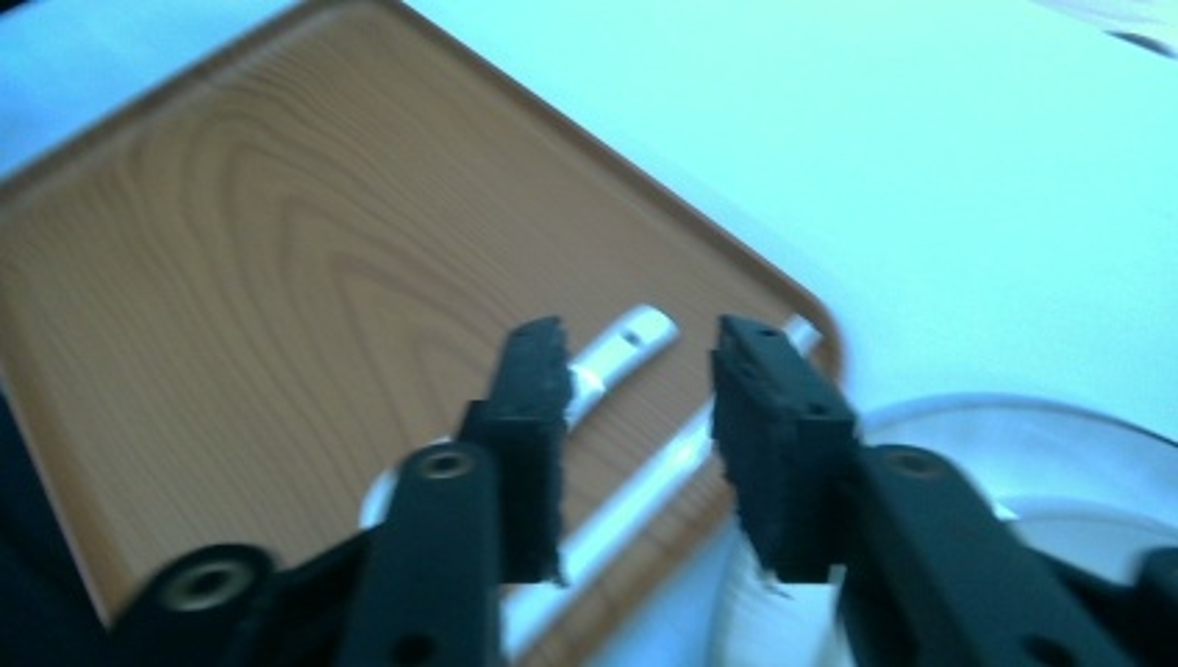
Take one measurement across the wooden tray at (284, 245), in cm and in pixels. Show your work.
Actual span: about 26.8 cm
Opposite edges: (53, 494), (616, 159)
Apparent span = sqrt((616 - 53)^2 + (494 - 159)^2) = 655 px
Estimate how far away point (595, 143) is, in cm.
28.5
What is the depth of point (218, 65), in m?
0.352
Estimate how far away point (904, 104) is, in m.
0.289
